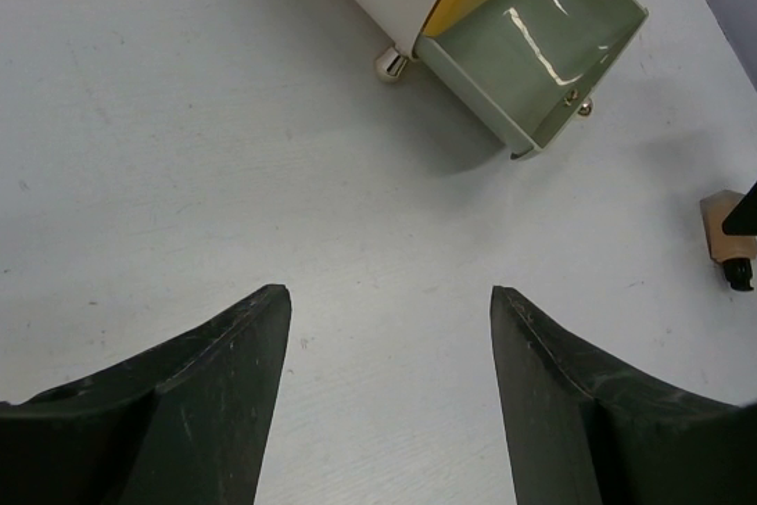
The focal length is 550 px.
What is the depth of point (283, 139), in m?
0.395
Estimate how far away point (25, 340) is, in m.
0.294
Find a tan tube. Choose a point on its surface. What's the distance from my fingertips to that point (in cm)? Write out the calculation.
Where the fingertips would meet: pixel (387, 298), depth ≈ 14.9 cm
Tan tube: pixel (732, 253), depth ≈ 52.1 cm
Forward = object depth - fingertip depth = 52.1 - 14.9 = 37.2 cm
Right of the fingertips ≈ 32.0 cm
Down from the fingertips ≈ -0.1 cm
Distance = √(forward² + right² + down²) = √(37.2² + 32.0² + (-0.1)²) = 49.1 cm
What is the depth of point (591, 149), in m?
0.522
